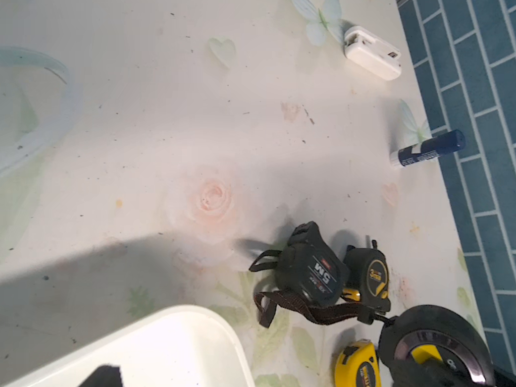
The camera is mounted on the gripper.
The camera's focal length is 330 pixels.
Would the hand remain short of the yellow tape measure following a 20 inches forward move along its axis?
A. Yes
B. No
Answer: B.
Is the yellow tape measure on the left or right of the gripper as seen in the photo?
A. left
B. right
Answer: B.
